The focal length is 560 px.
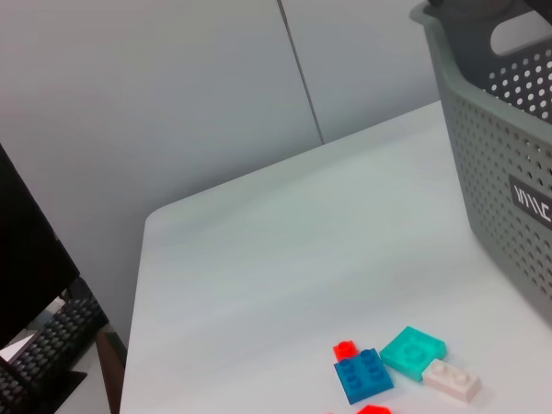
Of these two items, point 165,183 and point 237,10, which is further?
point 165,183

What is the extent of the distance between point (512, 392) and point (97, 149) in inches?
22.85

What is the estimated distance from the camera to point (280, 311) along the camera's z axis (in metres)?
0.481

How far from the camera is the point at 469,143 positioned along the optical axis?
386 millimetres

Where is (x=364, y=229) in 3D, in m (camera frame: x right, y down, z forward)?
(0.087, 0.022, 0.548)

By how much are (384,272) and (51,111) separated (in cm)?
47.2

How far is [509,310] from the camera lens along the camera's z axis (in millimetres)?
395

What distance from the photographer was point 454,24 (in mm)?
433

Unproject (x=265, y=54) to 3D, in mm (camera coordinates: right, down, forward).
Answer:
(-13, -193, 709)

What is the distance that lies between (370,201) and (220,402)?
27.3cm

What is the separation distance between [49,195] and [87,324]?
26.0cm

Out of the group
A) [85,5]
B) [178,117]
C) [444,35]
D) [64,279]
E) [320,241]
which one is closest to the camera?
[444,35]

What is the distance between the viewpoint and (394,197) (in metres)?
0.581

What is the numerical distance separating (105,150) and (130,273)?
0.197m

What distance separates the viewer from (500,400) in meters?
0.337

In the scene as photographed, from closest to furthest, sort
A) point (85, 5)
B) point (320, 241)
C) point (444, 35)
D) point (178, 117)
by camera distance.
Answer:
point (444, 35), point (320, 241), point (85, 5), point (178, 117)

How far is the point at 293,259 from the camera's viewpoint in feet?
1.782

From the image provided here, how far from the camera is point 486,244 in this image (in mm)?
441

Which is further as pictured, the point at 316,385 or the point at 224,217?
the point at 224,217

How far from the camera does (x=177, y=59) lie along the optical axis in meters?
0.697

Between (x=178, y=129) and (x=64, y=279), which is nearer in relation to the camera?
(x=178, y=129)

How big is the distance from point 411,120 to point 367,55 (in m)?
0.102

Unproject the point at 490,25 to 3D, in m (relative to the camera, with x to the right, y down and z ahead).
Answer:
(0.169, -0.143, 0.442)
